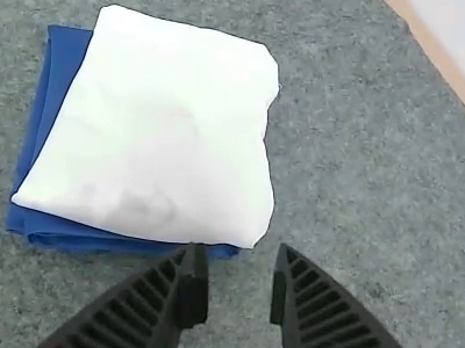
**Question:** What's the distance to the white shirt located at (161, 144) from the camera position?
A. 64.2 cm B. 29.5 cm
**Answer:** B. 29.5 cm

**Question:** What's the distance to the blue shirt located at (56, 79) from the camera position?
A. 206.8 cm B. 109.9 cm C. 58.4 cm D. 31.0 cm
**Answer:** D. 31.0 cm

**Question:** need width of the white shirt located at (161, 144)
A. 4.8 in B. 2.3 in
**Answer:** A. 4.8 in

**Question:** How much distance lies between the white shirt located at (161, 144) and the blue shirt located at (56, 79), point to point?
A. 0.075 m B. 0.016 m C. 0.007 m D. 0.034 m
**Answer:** A. 0.075 m

